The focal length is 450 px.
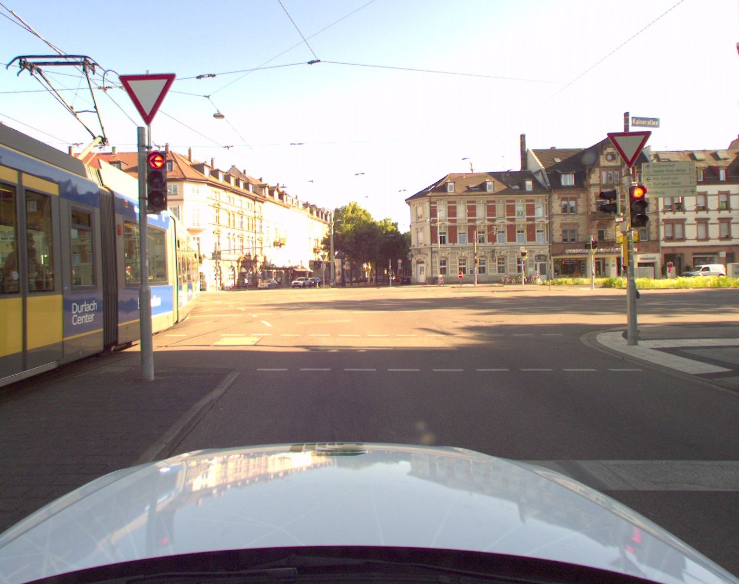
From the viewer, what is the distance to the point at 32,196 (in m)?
5.17

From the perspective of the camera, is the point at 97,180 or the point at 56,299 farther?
the point at 97,180

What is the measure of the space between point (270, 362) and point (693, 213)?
69.3 m

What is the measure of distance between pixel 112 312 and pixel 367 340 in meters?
5.18

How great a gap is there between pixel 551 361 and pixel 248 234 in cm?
6637

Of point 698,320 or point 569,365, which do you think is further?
point 698,320

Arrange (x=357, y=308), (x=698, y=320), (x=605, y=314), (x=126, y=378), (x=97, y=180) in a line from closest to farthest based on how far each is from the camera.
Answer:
1. (x=126, y=378)
2. (x=97, y=180)
3. (x=698, y=320)
4. (x=605, y=314)
5. (x=357, y=308)

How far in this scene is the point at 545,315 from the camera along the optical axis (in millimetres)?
15692

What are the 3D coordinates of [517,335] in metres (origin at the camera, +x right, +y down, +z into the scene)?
(3.39, 0.98, 11.11)

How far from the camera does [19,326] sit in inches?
191

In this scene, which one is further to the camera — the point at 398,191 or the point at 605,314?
the point at 398,191

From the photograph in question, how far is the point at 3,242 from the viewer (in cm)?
457

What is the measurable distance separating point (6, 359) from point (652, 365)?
904 cm

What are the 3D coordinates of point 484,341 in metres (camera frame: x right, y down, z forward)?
(2.36, 1.03, 9.98)

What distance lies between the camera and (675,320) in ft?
46.8

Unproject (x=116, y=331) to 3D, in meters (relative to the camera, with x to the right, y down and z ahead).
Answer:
(-4.33, 0.66, 7.28)

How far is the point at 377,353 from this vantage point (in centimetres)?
845

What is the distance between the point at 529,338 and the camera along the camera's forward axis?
1061 centimetres

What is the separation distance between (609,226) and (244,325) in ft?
192

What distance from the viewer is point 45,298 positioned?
17.4 feet

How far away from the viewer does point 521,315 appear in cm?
1535

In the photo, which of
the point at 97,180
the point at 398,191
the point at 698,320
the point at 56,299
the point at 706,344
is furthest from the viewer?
the point at 398,191

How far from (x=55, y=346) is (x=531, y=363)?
23.5ft
